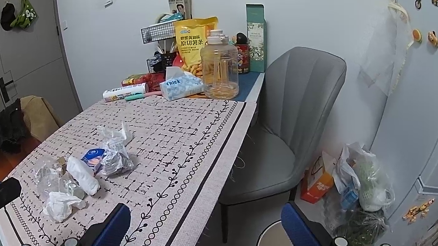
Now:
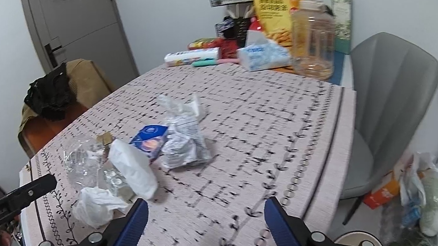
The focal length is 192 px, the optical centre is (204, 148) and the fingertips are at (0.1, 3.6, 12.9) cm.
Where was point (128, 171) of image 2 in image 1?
[79, 176]
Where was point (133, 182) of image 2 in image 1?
[83, 183]
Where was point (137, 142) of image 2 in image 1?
[85, 160]
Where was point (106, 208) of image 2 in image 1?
[67, 204]
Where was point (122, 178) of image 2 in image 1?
[76, 183]
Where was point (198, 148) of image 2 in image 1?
[124, 159]
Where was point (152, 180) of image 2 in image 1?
[95, 181]
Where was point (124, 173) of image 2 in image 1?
[77, 177]
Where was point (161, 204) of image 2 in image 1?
[103, 199]
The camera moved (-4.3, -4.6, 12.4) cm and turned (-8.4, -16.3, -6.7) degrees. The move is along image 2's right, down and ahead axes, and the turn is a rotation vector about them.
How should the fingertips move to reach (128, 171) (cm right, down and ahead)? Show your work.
In image 1: (79, 176)
Lens distortion: significant, but it mostly cancels in the depth
Corrected for the turn = (79, 176) rotated by (8.4, 16.3, 6.7) degrees = (146, 136)
Disparity in y = 136 - 171 = -35 px
Pixels from centre = 136 - 148 = -12 px
Depth = (focal length * move down - pixels from centre * move ahead) / disparity = (192 * (-4.6) - (-12) * 12.4) / (-35) = (-883.2 - (-148.8)) / (-35) = -734.4 / (-35) = 21.0 cm
Right of the camera ≈ -8.9 cm
Down from the camera ≈ 2.7 cm
From the fingertips = (right, down, depth) - fingertips = (-8.9, 2.7, 21.0) - (0.1, 3.6, 12.9) = (-9.0, -0.9, 8.1) cm
Is that point where the fingertips would close? no
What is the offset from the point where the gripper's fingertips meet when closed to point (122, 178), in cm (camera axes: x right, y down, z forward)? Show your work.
In image 1: (76, 183)
Lens distortion: too large to triangulate
Depth ≈ 24.5 cm
Right of the camera ≈ -11.5 cm
Down from the camera ≈ 4.1 cm
From the fingertips = (right, down, depth) - fingertips = (-11.5, 4.1, 24.5) - (0.1, 3.6, 12.9) = (-11.6, 0.5, 11.6) cm
Is that point where the fingertips would close? no
